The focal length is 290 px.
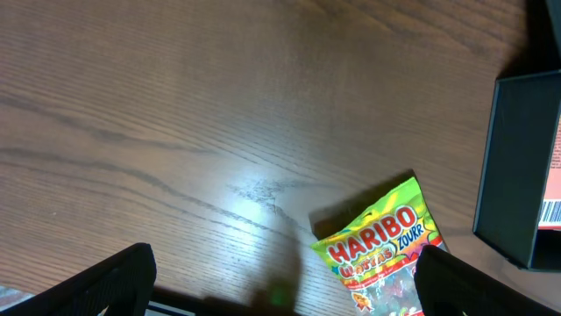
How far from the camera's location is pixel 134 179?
0.35 metres

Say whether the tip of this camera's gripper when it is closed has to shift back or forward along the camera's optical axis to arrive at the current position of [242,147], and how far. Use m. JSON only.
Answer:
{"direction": "forward", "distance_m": 0.243}

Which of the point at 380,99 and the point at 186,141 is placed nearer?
the point at 380,99

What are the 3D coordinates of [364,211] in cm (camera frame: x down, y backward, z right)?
(6.1, -32.3, 9.3)

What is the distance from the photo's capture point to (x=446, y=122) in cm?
31.8

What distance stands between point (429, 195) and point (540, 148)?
0.371ft

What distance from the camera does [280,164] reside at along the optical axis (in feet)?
1.11

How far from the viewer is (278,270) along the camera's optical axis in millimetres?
366

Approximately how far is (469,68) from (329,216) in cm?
22.6

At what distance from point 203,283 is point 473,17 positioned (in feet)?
1.46

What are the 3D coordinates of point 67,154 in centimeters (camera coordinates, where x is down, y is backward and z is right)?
(-0.5, -35.3, -26.8)

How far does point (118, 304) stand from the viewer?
80mm

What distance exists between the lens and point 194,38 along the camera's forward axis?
317mm

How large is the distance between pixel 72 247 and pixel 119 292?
15.42 inches

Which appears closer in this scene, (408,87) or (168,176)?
(408,87)

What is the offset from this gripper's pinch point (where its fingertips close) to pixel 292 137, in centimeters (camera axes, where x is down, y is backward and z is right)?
(-5.8, -23.7, 1.3)

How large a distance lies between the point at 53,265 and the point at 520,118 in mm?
588

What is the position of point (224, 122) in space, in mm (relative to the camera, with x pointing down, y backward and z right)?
(-42, -333, -67)

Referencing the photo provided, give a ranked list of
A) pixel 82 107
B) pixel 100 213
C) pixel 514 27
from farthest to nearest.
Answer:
1. pixel 100 213
2. pixel 82 107
3. pixel 514 27

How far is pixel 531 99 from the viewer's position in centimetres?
26.4

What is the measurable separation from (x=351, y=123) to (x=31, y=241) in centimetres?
44.6

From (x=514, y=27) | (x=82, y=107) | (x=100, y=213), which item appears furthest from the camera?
(x=100, y=213)

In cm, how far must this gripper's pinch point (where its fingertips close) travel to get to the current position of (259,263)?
29.1

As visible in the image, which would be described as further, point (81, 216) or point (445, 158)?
point (81, 216)

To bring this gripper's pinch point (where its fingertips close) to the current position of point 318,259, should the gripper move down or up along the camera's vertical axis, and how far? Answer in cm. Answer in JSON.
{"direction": "down", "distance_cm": 9.4}

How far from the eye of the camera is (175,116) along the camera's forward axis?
0.34 meters

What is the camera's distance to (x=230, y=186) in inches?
13.71
